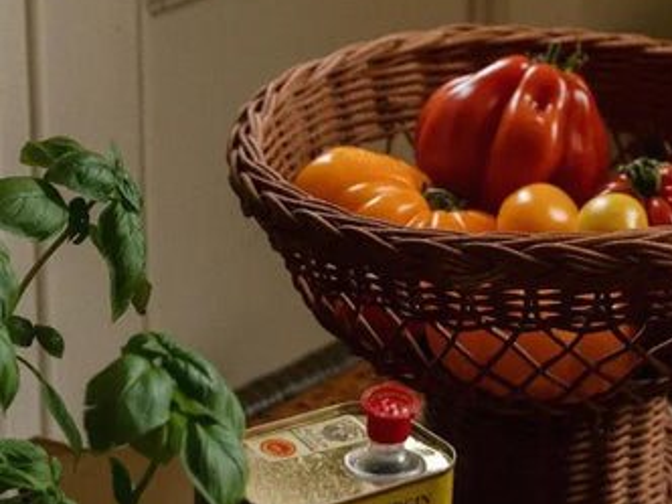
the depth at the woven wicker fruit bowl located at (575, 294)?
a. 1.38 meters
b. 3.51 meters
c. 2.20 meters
a
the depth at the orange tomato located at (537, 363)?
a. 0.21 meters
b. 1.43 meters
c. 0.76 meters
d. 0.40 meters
b
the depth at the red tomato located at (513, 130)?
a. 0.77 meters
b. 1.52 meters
b
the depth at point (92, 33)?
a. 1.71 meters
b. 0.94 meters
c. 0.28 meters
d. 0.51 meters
a
